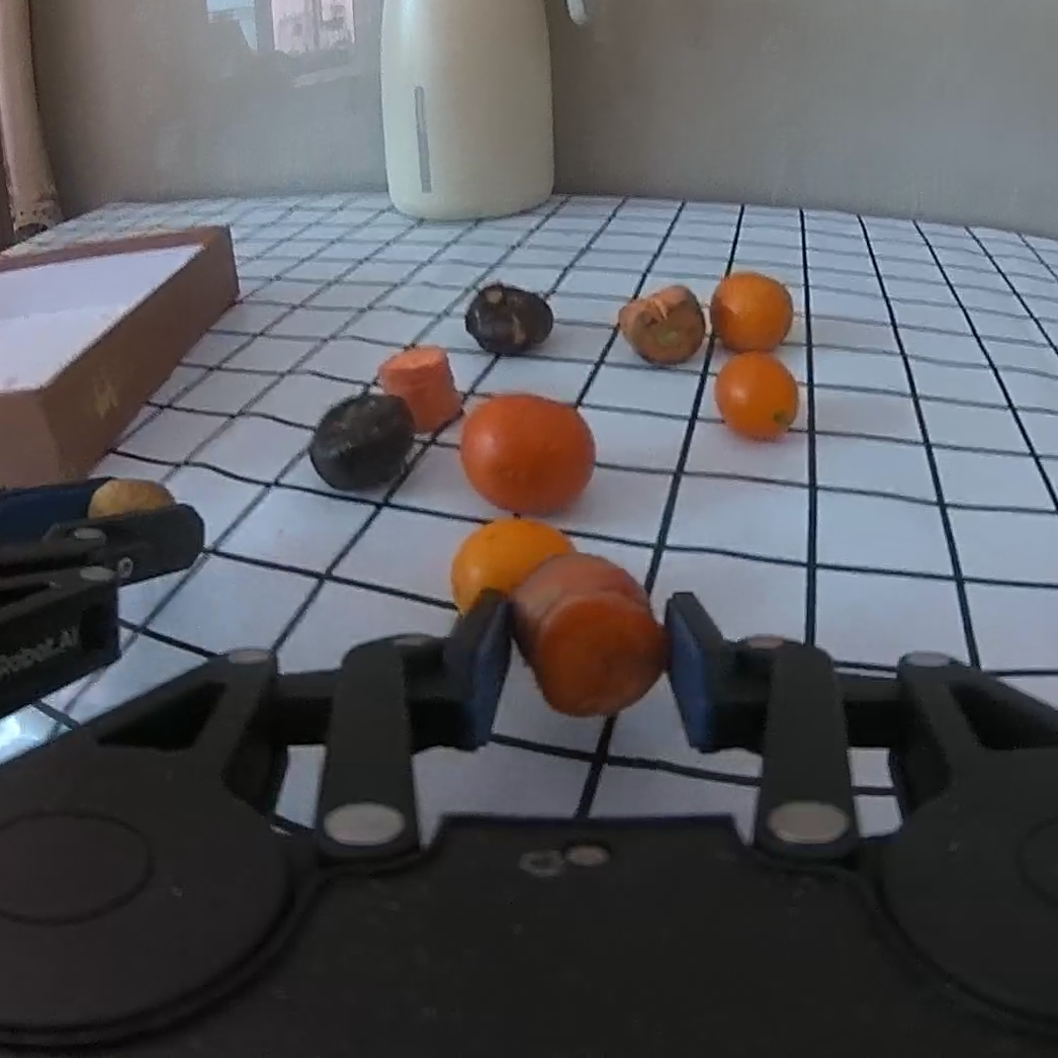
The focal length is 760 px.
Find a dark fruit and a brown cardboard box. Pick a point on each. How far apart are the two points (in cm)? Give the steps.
Dark fruit: pixel (363, 439), depth: about 24.3 cm
Brown cardboard box: pixel (3, 370), depth: about 34.2 cm
Gap in the image plane: about 27.2 cm
Depth gap = 34.2 - 24.3 = 9.9 cm
Distance = sqrt(gap in the image plane^2 + depth gap^2) = sqrt(27.2^2 + 9.9^2) = 28.9 cm
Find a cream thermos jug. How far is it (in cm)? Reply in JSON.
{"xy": [464, 14], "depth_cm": 47.0}
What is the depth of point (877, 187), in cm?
56.6
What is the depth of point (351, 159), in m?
0.658
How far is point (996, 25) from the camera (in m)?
0.473
